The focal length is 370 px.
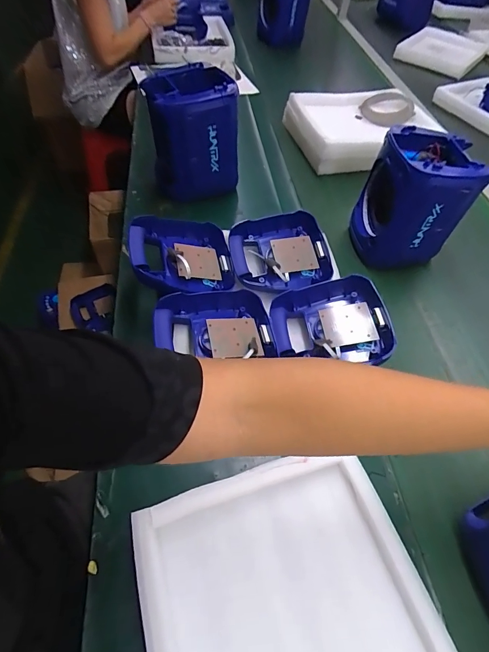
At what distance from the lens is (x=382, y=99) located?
1.062 meters

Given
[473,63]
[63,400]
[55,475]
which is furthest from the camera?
[473,63]

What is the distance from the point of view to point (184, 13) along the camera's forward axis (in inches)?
54.95

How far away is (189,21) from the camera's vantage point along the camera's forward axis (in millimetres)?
1435

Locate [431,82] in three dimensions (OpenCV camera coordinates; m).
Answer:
(0.801, -1.044, 1.565)

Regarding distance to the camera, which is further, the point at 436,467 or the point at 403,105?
the point at 403,105

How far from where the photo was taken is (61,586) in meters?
0.465

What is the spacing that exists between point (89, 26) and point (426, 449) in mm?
1606

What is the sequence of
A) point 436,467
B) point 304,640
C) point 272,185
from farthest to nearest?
point 272,185 → point 436,467 → point 304,640

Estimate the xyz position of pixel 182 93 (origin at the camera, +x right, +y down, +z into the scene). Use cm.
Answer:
(-11.6, -43.8, 68.8)

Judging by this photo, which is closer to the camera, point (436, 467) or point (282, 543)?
point (282, 543)

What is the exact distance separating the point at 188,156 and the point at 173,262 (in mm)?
288

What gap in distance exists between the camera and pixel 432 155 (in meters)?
0.688

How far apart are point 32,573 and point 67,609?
0.223 feet

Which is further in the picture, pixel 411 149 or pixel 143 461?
pixel 411 149

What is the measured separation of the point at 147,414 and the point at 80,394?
0.153ft

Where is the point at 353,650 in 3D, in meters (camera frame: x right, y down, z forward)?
(0.116, 0.345, 0.388)

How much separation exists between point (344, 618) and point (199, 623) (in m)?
0.160

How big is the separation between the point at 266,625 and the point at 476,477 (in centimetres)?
37.4

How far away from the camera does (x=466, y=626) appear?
16.98 inches

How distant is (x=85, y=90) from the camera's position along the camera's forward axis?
134.9cm

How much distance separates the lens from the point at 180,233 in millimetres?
678

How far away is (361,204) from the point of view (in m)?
0.800
